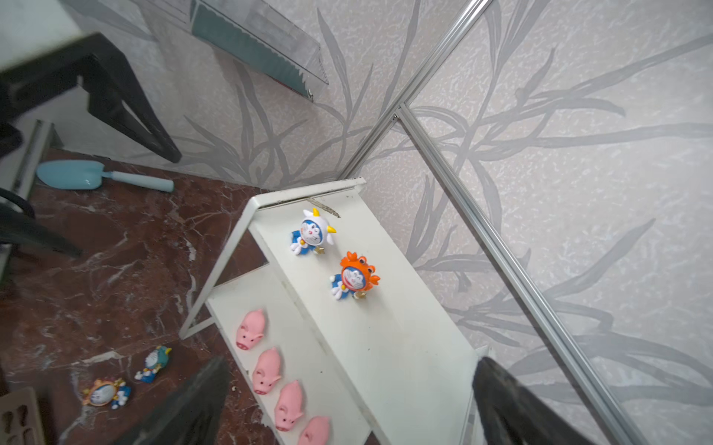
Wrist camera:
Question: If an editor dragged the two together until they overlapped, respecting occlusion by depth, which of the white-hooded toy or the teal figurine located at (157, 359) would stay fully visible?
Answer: the white-hooded toy

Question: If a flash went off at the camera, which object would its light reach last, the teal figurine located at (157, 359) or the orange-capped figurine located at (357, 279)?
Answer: the teal figurine

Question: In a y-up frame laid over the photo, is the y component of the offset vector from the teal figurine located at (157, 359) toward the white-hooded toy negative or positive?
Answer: positive

